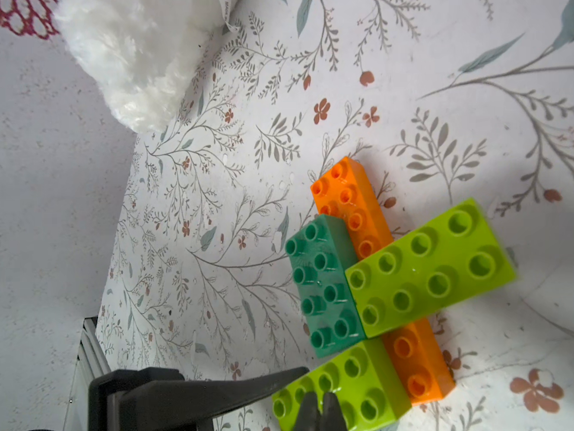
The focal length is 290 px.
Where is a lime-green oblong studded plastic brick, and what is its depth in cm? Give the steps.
Location: (446, 262)
Opposite edges: (352, 296), (495, 238)
Apparent size = √((495 − 352)² + (296 − 238)²) = 154 px
Real size ≈ 6.1 cm
Distance from the camera = focal length × real size ÷ apparent size = 290 × 6.1 ÷ 154 = 11.5 cm
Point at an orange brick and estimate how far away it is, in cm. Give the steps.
Location: (411, 345)
Opposite edges: (397, 373), (441, 354)
Apparent size = √((441 − 397)² + (373 − 354)²) = 48 px
Real size ≈ 2.3 cm
Distance from the camera = focal length × real size ÷ apparent size = 290 × 2.3 ÷ 48 = 13.9 cm
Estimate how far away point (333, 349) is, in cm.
14.2
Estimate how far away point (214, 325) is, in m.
0.278
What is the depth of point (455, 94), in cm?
15.5
